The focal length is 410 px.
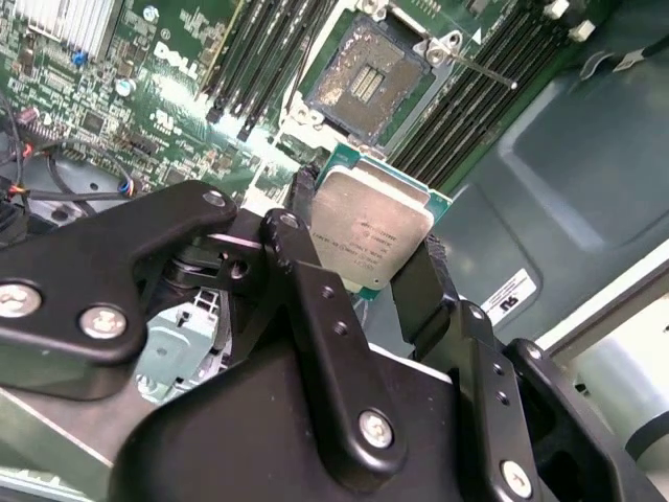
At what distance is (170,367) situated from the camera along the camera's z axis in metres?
0.27

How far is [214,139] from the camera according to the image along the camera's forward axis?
266mm

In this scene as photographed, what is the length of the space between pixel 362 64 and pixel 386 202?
13.1cm

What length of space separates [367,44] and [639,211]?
15.9cm

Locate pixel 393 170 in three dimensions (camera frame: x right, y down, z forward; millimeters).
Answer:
(21, -27, 143)

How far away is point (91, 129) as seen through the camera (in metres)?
0.26

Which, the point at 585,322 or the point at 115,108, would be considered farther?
the point at 115,108

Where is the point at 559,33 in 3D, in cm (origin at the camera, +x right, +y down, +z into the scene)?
(12.3, -11.6, 22.2)

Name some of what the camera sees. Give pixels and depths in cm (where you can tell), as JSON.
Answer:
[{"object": "thin locking lever", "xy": [482, 70]}, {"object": "cpu", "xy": [371, 225], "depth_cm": 14.8}]

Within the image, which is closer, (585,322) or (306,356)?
(306,356)

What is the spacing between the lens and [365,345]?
0.08 metres

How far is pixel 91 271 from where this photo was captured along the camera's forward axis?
0.07m

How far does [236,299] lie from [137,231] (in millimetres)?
35

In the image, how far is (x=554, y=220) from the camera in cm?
19.5

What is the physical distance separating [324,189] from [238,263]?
0.04m

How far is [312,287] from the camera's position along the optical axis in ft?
0.28

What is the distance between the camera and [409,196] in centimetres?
14.6

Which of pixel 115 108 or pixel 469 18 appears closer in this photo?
pixel 469 18
